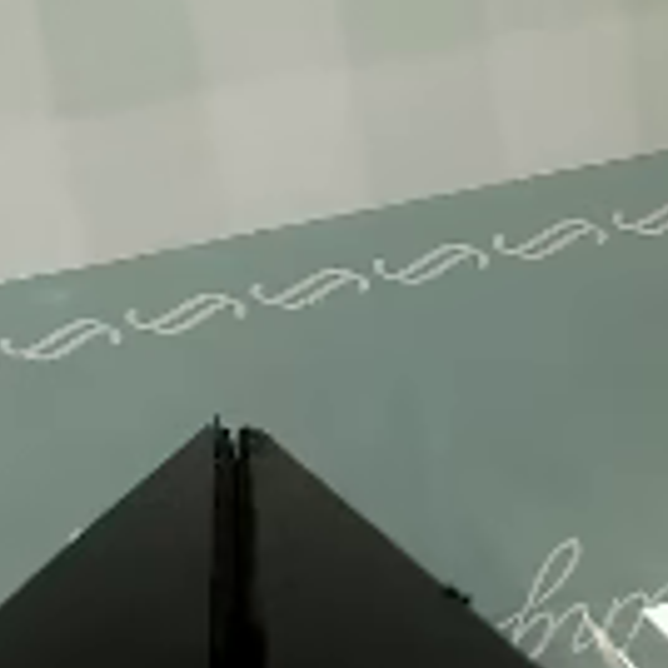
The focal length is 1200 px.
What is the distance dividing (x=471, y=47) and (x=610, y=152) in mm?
50

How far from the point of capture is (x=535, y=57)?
32.7 cm

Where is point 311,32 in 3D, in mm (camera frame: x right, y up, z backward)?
(-6, 80, -314)

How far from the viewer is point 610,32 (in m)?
0.330

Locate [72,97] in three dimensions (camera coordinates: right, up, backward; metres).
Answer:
(-0.068, 0.062, -0.306)

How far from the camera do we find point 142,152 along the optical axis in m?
0.313

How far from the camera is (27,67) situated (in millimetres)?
302

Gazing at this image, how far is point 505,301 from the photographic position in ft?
1.124

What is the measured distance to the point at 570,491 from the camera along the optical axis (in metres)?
0.360

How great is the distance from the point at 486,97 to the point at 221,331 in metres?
0.096

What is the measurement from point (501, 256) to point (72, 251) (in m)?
0.119

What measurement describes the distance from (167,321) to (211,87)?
65 mm

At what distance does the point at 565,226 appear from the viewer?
34.1 centimetres

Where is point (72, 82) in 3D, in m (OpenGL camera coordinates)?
(-0.068, 0.065, -0.305)

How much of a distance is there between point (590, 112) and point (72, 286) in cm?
15.0

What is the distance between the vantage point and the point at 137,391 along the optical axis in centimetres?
32.9

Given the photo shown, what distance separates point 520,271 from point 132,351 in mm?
111

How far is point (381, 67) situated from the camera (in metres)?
0.320
